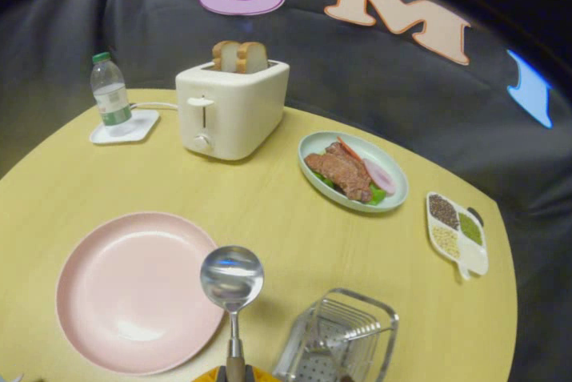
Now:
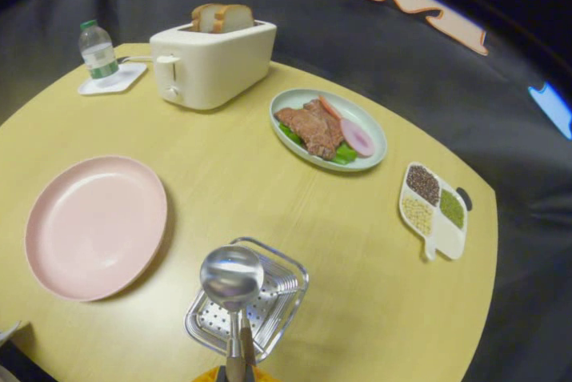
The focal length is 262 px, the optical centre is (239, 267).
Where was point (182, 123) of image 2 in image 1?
[212, 176]
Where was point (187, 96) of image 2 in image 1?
[217, 145]
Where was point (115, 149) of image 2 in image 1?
[145, 204]
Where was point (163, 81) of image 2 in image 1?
[190, 128]
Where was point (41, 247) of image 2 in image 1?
[75, 315]
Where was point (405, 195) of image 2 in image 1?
[432, 225]
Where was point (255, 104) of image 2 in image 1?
[280, 152]
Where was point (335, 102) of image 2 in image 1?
[352, 143]
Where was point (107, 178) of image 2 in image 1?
[145, 236]
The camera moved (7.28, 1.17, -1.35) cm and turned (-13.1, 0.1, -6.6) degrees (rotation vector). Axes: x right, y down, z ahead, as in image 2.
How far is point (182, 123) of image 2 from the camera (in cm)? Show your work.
Same point in image 1: (212, 176)
Lens distortion: too large to triangulate
Depth ~ 35.8 cm
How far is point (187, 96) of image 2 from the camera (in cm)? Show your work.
Same point in image 1: (217, 145)
Lens distortion: too large to triangulate
Depth ~ 31.9 cm
